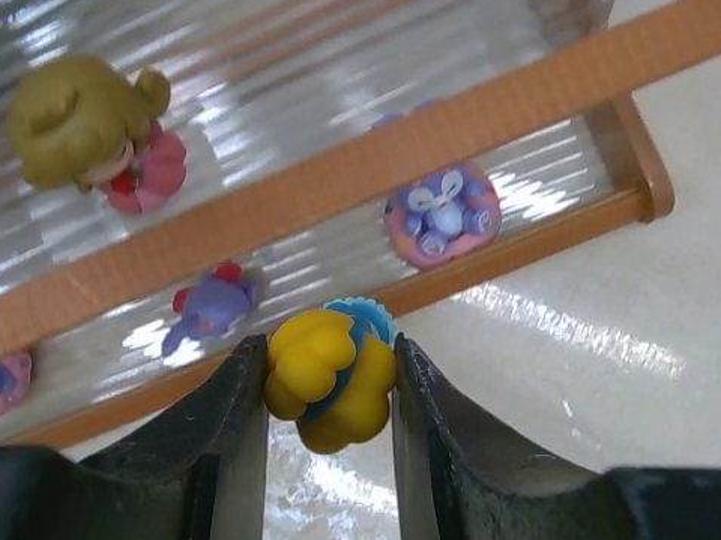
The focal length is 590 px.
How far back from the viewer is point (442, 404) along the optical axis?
105 millimetres

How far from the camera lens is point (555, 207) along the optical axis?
33.1 cm

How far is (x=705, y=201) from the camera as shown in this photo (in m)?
0.33

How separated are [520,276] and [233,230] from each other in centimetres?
19.8

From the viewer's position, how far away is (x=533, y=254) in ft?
1.04

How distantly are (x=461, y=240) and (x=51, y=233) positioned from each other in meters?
0.20

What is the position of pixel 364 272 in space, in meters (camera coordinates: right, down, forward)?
(0.002, 0.001, 0.340)

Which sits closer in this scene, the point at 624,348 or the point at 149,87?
the point at 149,87

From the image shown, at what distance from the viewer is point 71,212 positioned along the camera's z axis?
0.662 ft

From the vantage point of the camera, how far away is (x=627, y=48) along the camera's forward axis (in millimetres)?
182

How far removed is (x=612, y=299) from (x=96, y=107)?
0.927ft

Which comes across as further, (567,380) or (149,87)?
(567,380)

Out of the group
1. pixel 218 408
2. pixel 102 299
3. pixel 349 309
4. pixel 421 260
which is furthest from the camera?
pixel 421 260

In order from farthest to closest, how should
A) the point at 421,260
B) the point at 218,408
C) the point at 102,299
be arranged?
the point at 421,260 > the point at 102,299 > the point at 218,408

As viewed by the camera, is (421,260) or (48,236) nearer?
(48,236)

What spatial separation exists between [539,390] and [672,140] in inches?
6.21

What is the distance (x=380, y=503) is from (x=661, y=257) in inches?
8.22

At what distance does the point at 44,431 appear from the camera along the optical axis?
32.7 centimetres

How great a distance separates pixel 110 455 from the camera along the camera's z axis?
76 mm

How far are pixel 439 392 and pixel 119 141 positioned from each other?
0.350 ft

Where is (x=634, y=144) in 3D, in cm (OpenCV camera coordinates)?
(13.5, -6.2, 29.5)

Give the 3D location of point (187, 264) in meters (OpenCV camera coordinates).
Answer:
(-0.056, -0.002, 0.189)

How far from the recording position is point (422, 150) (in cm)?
18.6
